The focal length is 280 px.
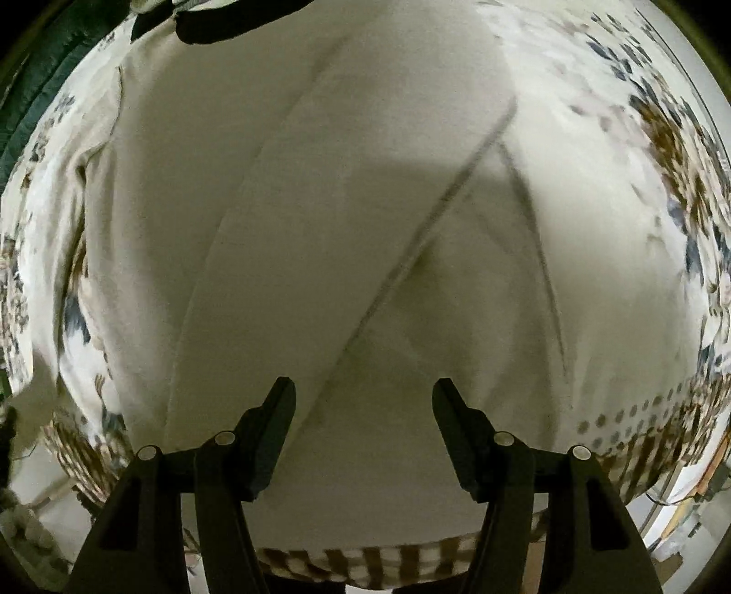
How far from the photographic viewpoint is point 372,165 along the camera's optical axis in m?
0.18

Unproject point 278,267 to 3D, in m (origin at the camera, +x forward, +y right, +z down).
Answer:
(0.178, -0.056, -0.025)

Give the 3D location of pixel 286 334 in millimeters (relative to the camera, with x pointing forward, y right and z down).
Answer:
(179, -50, 18)

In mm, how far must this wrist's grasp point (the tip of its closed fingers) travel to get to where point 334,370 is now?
59

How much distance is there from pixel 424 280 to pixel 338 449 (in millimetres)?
134

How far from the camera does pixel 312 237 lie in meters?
0.18

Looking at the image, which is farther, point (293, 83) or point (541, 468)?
point (293, 83)

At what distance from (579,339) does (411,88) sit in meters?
0.25

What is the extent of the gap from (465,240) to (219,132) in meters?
0.21

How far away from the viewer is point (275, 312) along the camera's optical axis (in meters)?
0.18

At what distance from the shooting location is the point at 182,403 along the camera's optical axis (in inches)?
6.87

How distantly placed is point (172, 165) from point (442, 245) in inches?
8.88

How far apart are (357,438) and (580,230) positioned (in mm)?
251

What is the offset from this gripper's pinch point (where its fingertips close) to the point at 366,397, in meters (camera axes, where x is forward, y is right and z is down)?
(0.056, 0.000, 0.025)

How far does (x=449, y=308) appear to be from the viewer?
187mm

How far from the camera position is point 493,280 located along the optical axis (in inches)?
7.43

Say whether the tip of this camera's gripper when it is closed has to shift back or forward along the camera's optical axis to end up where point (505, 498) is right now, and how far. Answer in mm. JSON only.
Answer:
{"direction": "back", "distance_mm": 81}

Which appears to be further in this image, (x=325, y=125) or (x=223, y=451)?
(x=325, y=125)

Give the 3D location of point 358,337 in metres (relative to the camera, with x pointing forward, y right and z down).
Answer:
(0.184, -0.004, 0.020)

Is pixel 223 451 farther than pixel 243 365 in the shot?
No

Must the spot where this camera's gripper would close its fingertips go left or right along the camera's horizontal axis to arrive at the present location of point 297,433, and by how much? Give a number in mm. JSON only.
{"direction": "left", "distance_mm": 49}

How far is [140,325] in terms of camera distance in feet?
0.56

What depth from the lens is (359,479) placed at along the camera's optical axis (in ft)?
0.61

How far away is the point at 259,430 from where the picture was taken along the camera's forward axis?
8.0 centimetres

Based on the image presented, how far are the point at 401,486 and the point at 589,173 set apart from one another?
0.33 m
